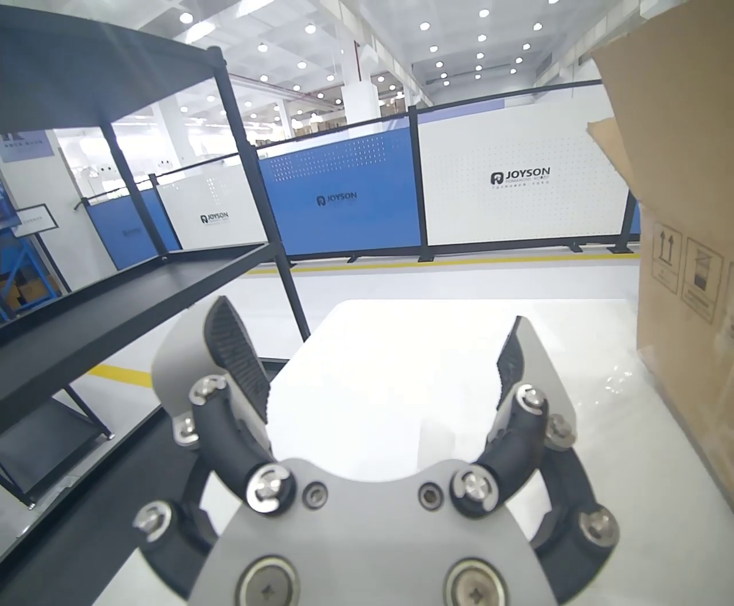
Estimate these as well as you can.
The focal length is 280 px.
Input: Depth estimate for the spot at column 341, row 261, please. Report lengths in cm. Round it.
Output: 272cm.
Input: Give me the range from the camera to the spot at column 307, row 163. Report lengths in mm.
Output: 2313mm.
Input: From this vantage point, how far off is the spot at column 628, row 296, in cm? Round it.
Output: 143cm.
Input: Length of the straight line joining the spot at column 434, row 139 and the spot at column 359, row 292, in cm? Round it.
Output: 124cm.
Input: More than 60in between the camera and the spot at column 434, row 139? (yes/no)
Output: Yes.
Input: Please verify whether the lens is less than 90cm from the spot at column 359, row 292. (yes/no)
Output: No.
